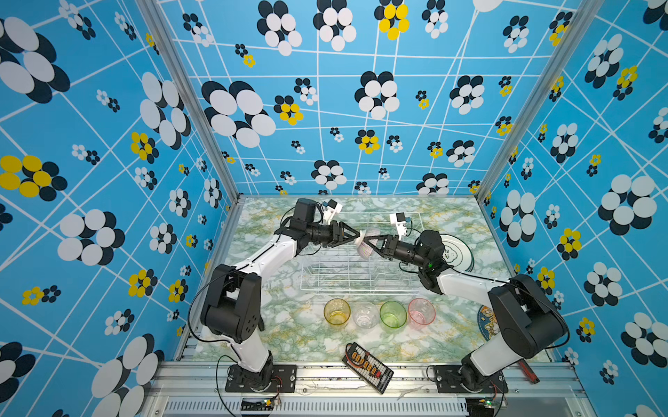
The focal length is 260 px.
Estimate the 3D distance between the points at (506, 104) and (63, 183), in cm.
126.1
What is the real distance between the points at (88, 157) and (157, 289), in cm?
39.8
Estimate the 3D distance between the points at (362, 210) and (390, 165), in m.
0.236
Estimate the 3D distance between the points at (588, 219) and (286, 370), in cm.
97.3
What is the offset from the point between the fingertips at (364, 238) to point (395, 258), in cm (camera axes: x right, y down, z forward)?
8.9, 5.4, -4.1
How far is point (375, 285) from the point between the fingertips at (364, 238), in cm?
21.1
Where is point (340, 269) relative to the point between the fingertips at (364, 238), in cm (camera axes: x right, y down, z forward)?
-7.5, 13.3, 18.1
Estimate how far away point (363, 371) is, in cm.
75.3
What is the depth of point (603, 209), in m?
0.679
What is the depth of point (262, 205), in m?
1.197
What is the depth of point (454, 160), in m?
1.120
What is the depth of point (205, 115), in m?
0.948
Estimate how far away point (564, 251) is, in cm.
80.0
